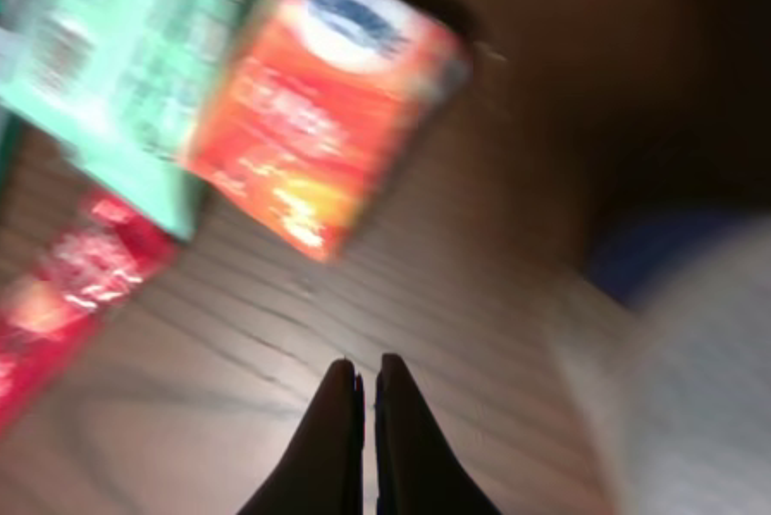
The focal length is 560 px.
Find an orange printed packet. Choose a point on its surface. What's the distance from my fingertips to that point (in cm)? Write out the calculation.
Where the fingertips would meet: at (356, 407), depth ≈ 9.5 cm
Orange printed packet: at (350, 64), depth ≈ 15.1 cm
Ahead = object depth − fingertip depth = 15.1 − 9.5 = 5.6 cm
Right of the fingertips ≈ -0.2 cm
Down from the fingertips ≈ -7.2 cm
Distance = √(ahead² + right² + down²) = √(5.6² + (-0.2)² + (-7.2)²) = 9.1 cm
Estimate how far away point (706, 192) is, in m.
0.162
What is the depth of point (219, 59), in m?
0.161
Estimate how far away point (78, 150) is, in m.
0.187
